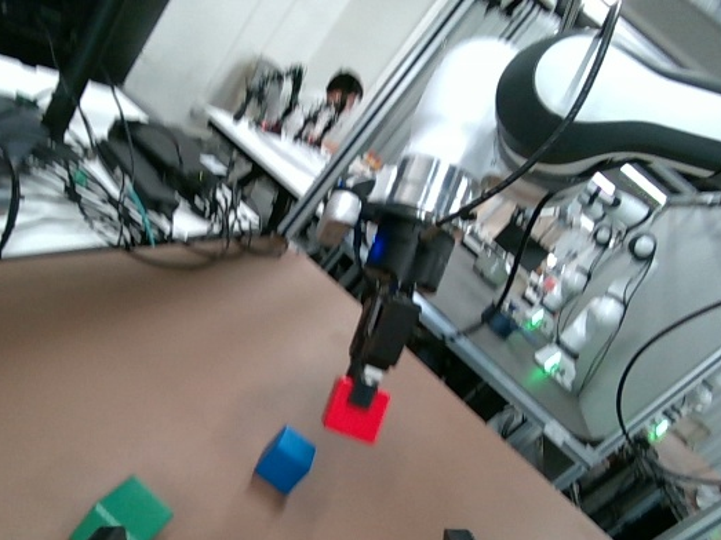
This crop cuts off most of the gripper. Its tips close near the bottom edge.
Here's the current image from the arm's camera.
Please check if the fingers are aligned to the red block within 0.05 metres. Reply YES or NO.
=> NO
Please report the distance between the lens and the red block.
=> 0.542 metres
